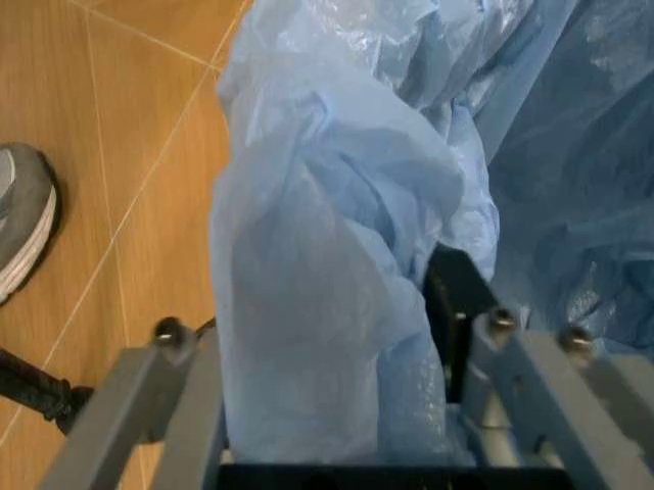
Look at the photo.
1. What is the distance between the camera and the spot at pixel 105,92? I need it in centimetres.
39.7 cm.
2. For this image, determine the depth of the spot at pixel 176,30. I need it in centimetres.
42.1 cm.
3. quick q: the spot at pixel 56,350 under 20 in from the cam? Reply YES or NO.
YES.
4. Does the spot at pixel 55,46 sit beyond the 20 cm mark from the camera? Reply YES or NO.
YES.
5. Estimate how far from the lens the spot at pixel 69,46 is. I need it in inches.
16.5 in.
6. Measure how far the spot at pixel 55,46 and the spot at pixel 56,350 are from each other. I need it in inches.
11.8 in.
